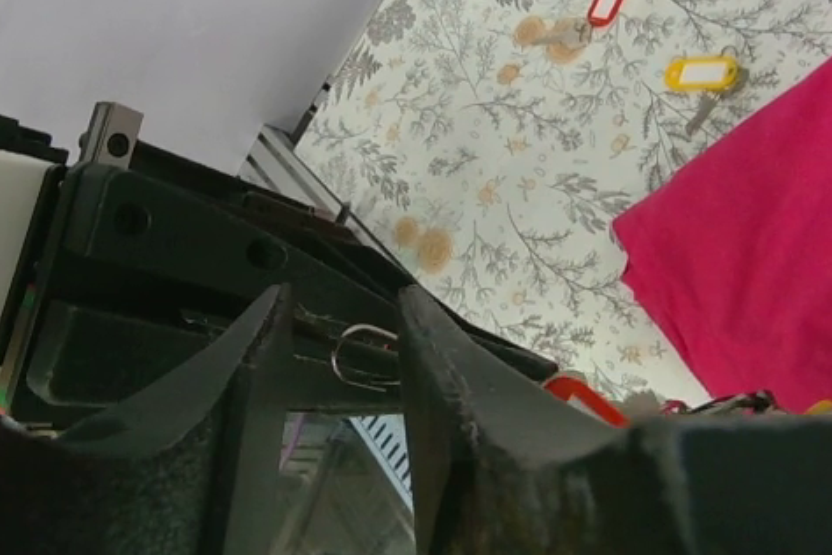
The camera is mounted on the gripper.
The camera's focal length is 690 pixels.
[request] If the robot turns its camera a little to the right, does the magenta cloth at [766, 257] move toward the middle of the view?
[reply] Yes
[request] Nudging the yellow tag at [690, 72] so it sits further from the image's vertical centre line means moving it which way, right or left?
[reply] Right
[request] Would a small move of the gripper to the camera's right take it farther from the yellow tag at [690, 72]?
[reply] No
